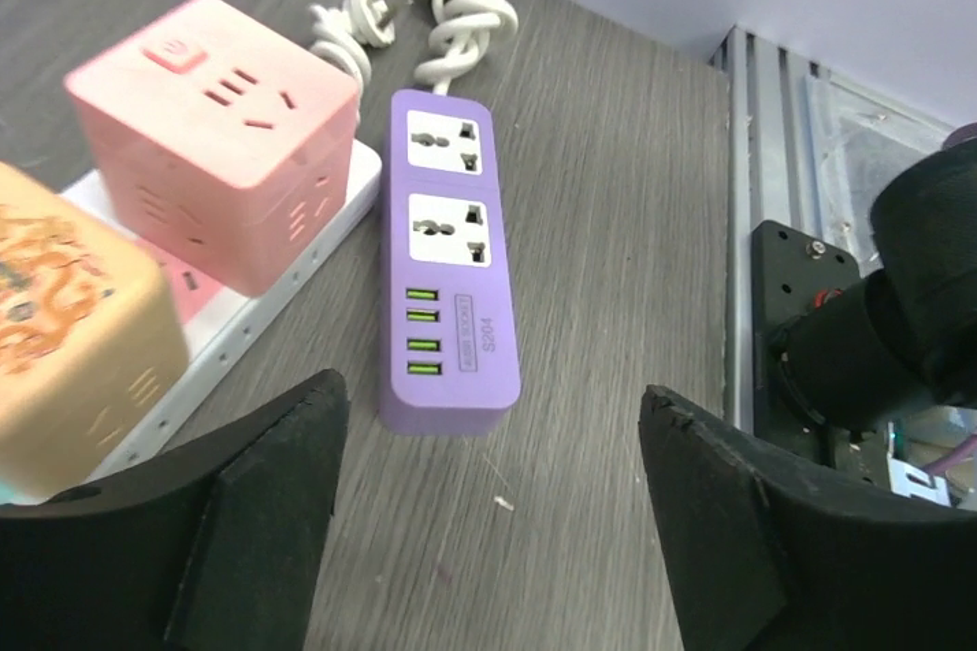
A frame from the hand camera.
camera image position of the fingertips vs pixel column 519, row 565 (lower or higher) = higher
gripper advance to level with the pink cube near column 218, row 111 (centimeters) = 7.3
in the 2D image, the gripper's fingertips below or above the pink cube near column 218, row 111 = below
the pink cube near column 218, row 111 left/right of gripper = left
